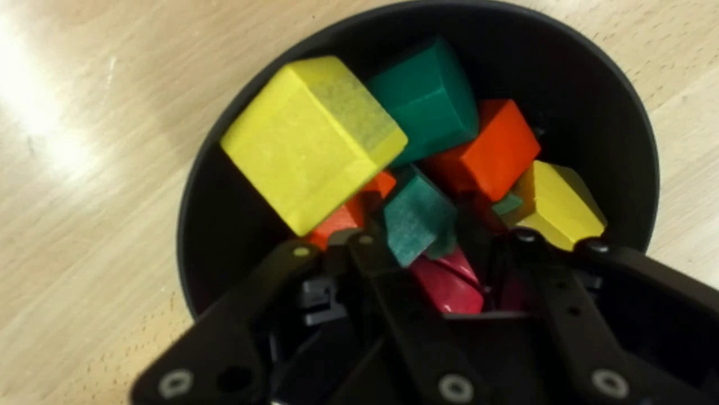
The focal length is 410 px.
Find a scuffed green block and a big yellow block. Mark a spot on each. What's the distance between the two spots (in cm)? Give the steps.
Scuffed green block: pixel (420, 89), depth ≈ 13.4 cm
Big yellow block: pixel (313, 138), depth ≈ 12.0 cm
Gap in the image plane ≈ 3.8 cm
Depth gap = 13.4 − 12.0 = 1.4 cm
Distance = √(gap in the image plane² + depth gap²) = √(3.8² + 1.4²) = 4.0 cm
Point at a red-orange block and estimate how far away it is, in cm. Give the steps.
Position in the image: (480, 166)
Edge pixels: (450, 193), (523, 117)
Size in the image = √((523 − 450)² + (193 − 117)²) = 105 px
Actual size ≈ 3.9 cm
Distance = focal length × actual size ÷ size in the image = 410 × 3.9 ÷ 105 = 15.2 cm
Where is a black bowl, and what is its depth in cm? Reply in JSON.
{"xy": [532, 63], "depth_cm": 14.0}
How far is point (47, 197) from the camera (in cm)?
18.6
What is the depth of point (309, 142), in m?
0.121
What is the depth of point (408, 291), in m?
0.094
